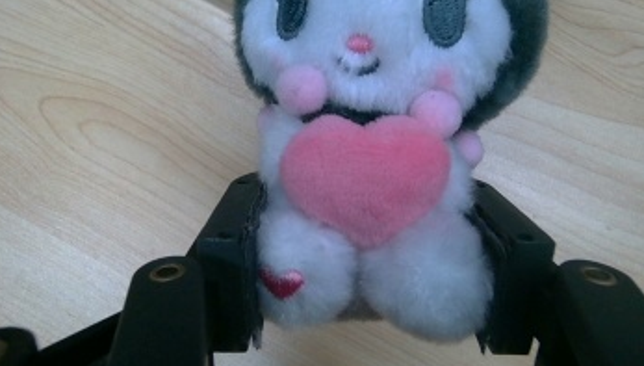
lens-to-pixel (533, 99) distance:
18.3 centimetres
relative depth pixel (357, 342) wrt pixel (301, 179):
9.5 centimetres
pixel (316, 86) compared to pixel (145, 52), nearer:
pixel (316, 86)
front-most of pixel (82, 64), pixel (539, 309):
pixel (539, 309)
